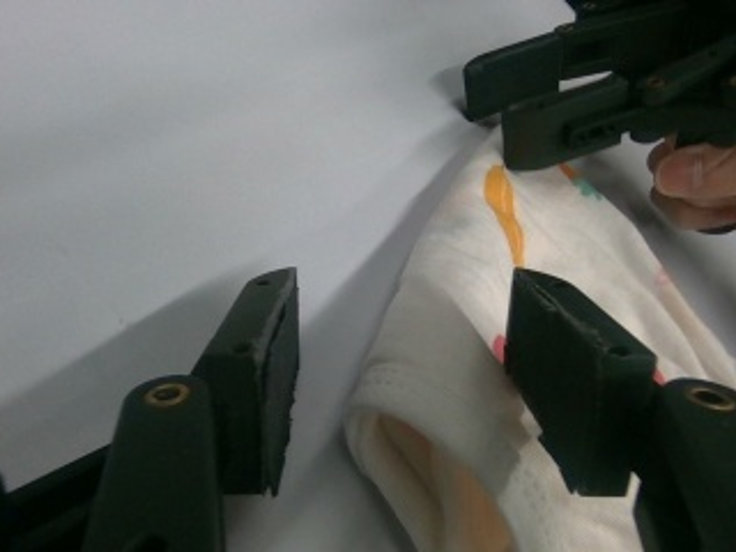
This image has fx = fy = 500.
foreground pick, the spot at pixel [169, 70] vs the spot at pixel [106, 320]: spot at pixel [106, 320]
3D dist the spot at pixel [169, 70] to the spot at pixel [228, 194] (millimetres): 39
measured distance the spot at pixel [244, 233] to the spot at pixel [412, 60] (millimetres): 120
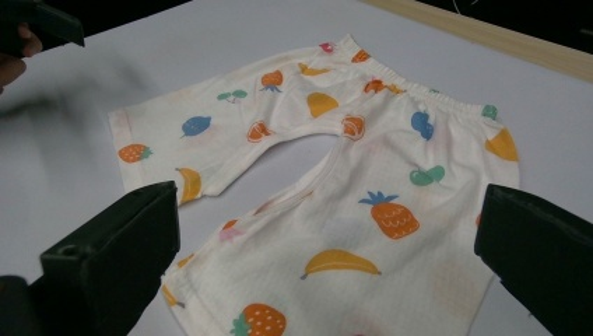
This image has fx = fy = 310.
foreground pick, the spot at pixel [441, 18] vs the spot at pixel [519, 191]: spot at pixel [519, 191]
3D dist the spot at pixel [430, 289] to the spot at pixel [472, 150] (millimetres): 122
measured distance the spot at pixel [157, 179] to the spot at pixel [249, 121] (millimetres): 96
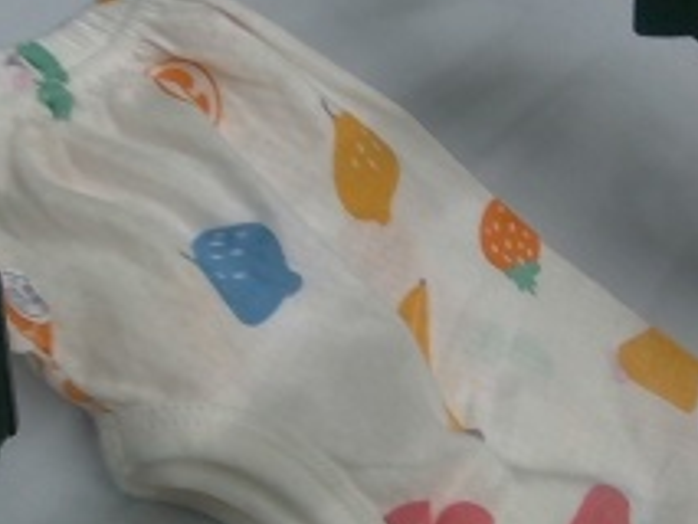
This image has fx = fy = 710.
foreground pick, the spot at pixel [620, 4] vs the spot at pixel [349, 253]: spot at pixel [349, 253]
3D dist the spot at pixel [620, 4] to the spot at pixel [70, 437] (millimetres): 352
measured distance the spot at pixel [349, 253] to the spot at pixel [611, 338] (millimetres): 95
